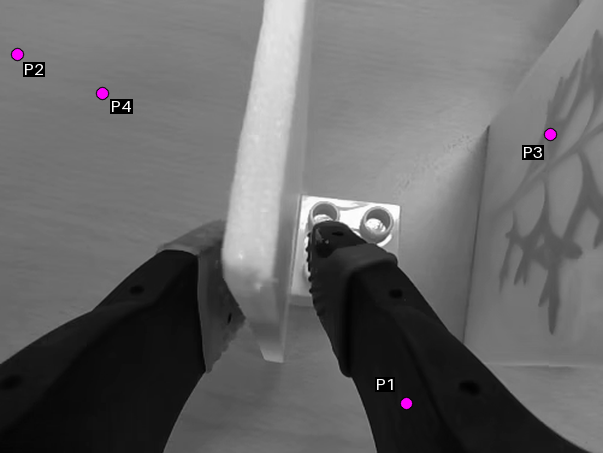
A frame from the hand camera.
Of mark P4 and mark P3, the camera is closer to mark P3.
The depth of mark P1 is 7.1 cm.
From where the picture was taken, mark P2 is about 19.6 cm away.
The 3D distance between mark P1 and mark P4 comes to 17.3 cm.
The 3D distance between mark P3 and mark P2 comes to 20.2 cm.
